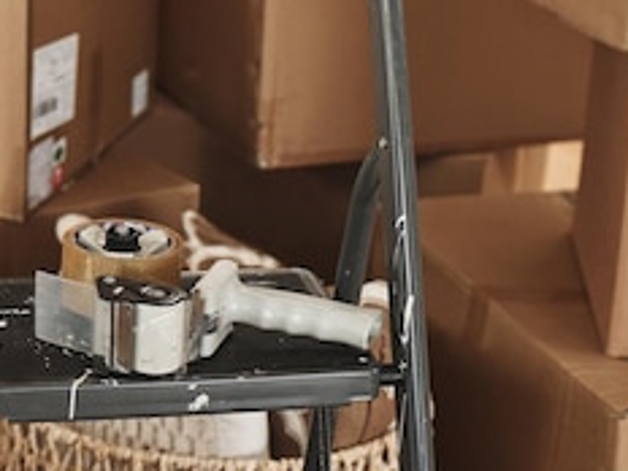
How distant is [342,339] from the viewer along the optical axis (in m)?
1.30

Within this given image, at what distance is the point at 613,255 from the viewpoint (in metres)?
1.81

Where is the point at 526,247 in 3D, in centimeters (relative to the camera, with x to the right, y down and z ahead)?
(24, 1, 208)

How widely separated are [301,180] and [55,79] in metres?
0.54

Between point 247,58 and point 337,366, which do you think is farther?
point 247,58

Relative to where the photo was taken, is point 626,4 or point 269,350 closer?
point 269,350

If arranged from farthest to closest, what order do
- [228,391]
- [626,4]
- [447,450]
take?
1. [447,450]
2. [626,4]
3. [228,391]

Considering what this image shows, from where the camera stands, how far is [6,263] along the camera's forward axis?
1990 mm

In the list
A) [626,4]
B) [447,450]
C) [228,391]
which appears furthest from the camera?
[447,450]

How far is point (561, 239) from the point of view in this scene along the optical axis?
211 centimetres

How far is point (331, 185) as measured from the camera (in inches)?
93.8

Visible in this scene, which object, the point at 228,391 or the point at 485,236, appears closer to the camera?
the point at 228,391

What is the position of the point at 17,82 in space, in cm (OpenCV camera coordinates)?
(-31, -16, 189)

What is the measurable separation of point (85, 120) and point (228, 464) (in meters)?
0.55

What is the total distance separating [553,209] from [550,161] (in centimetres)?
46

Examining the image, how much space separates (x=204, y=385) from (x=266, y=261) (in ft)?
2.36

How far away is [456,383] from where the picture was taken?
6.69 ft

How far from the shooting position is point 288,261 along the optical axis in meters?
2.51

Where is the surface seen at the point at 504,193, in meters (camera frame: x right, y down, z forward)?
(0.23, -0.05, 2.31)

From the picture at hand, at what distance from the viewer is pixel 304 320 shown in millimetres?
1299

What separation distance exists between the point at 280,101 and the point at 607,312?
521mm

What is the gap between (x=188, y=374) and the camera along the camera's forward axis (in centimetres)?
123

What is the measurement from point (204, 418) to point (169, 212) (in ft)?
1.53
